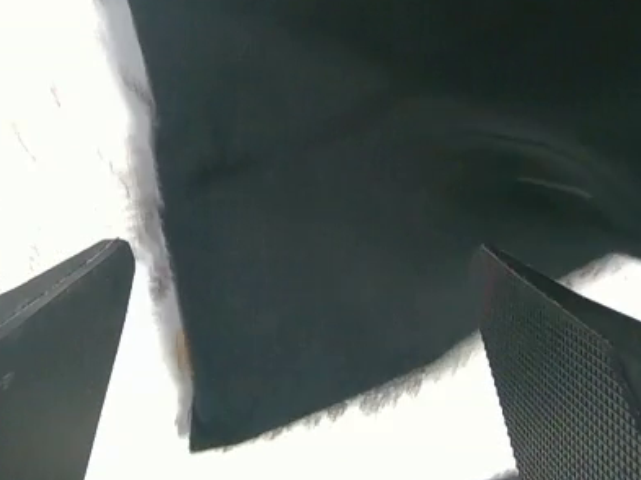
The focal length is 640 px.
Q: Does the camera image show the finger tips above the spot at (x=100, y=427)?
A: yes
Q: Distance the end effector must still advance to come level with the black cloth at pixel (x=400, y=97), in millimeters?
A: 132 mm
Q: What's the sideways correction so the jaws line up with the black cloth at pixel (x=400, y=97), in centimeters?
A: 4.5 cm to the right
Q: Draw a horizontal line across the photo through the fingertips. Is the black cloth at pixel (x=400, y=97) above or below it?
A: above
